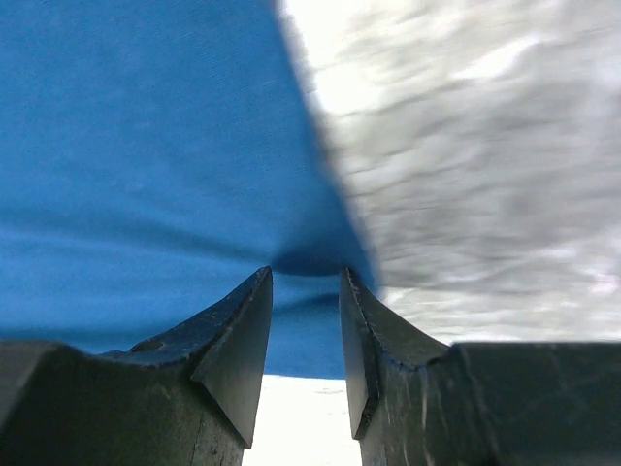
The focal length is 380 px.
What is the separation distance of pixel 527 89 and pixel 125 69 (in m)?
0.121

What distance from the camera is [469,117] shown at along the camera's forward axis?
0.108m

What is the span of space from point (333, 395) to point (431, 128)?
14.8 cm

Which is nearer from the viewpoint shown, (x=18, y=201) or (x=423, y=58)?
(x=423, y=58)

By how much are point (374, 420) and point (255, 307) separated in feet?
0.203

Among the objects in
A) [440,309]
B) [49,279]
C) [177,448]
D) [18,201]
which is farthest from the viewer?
[49,279]

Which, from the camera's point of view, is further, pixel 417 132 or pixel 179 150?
pixel 179 150

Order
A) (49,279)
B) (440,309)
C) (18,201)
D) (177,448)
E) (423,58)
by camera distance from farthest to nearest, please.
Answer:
(49,279), (18,201), (440,309), (423,58), (177,448)

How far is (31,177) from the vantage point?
6.34 inches

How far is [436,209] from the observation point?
126 millimetres

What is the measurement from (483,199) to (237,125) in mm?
83

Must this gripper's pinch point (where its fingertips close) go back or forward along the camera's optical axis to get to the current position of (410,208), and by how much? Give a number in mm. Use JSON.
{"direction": "back", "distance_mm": 21}

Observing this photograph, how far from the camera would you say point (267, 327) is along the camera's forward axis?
140mm

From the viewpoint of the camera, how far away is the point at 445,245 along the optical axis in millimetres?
133

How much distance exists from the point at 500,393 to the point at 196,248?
14.9cm

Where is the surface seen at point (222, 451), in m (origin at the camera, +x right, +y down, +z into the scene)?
(-0.021, 0.048, 0.082)

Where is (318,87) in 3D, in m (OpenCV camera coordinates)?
(0.000, -0.042, 0.112)

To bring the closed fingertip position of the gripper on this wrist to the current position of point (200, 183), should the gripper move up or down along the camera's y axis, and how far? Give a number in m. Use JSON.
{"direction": "up", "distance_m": 0.036}

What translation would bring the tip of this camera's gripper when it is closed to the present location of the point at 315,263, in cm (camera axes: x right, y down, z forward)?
(0.4, -0.6, 0.3)

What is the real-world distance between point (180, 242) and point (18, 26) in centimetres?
9.0

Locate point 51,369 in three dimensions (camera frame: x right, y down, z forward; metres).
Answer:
(-0.025, 0.013, 0.035)

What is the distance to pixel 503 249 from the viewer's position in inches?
5.08

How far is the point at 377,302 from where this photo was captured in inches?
4.21

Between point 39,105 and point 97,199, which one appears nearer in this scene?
point 39,105

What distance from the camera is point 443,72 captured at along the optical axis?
10.3cm

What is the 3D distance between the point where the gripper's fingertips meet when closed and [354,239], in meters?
0.026

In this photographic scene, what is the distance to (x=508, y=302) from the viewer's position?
0.140 meters
